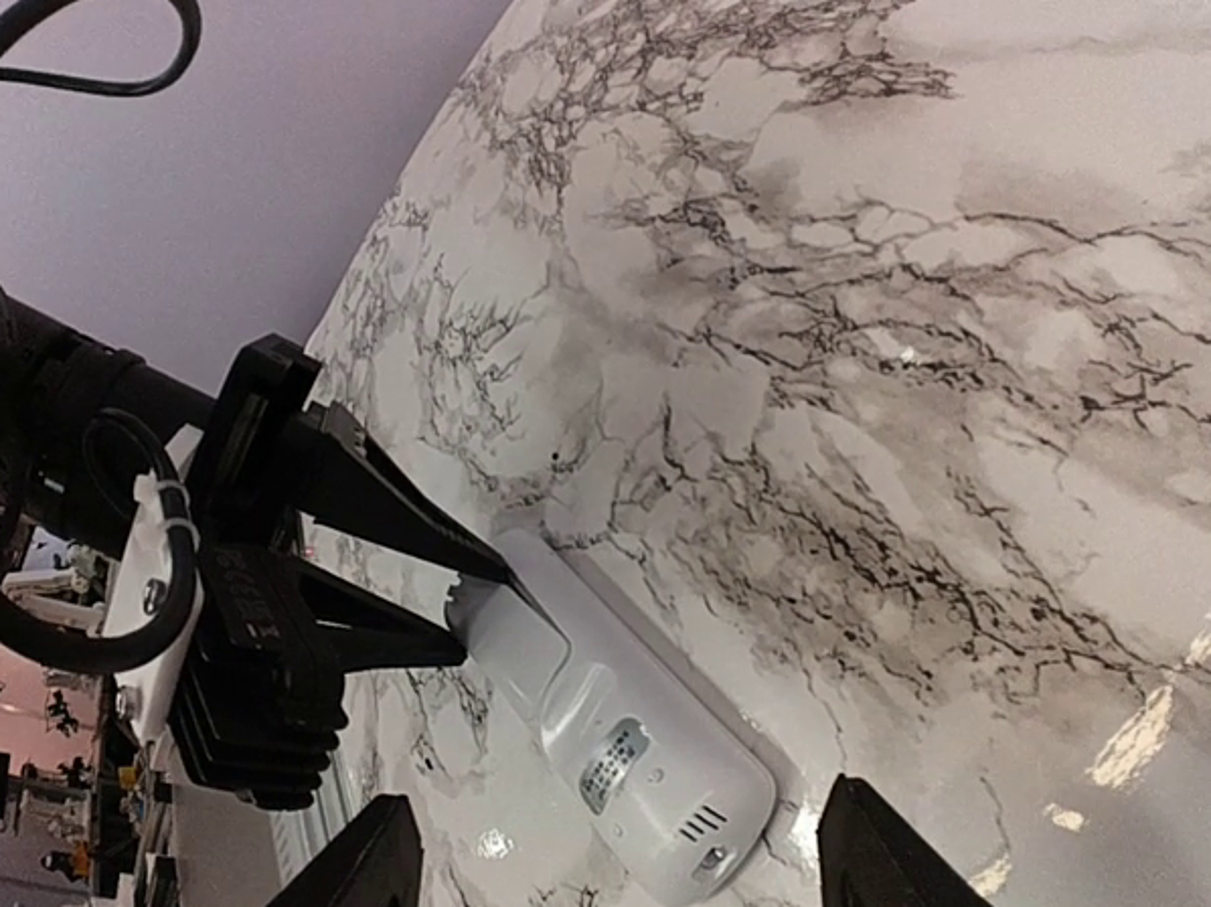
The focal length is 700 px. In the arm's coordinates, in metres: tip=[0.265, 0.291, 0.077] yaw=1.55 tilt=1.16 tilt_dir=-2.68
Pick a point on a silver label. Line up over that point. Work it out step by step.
Silver label: at (624, 748)
Spot straight below the gripper: (847, 806)
Error right in the picture ≈ -0.048 m
Error up in the picture ≈ 0.018 m
Picture right, in the arm's axes = (cos(yaw), sin(yaw)) = (cos(1.55), sin(1.55)) = (0.021, 1.000)
Picture up, in the arm's axes = (-sin(yaw), cos(yaw)) = (-1.000, 0.021)
Move = error right × picture right + error up × picture up = -0.048 × (0.021, 1.000) + 0.018 × (-1.000, 0.021) = (-0.019, -0.048) m
New position = tip + move = (0.265, 0.291) + (-0.019, -0.048) = (0.246, 0.243) m
Distance to move = √((-0.019)² + (-0.048)²) = 0.052 m
Lined up before moving (within 0.02 m)? 0.052 ≥ 0.02, so no
